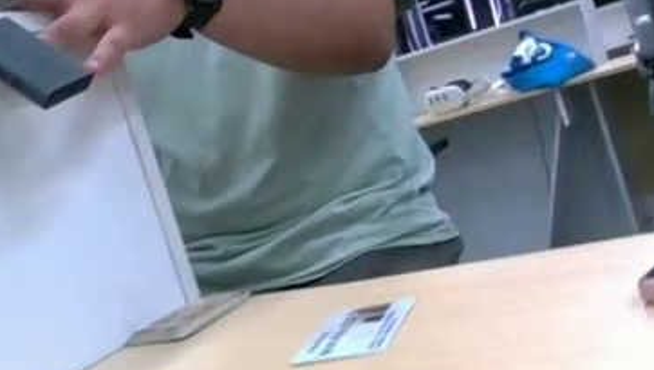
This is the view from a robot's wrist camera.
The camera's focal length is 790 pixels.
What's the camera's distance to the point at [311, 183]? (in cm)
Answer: Roughly 91.7 centimetres from the viewpoint.
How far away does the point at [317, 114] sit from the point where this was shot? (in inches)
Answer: Roughly 36.0 inches from the viewpoint.
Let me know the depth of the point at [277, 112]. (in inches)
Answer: Depth: 35.7 inches.
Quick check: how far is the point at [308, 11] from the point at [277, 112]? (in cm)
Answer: approx 18.4 centimetres
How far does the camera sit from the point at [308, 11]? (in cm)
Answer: 74.8 centimetres, roughly.
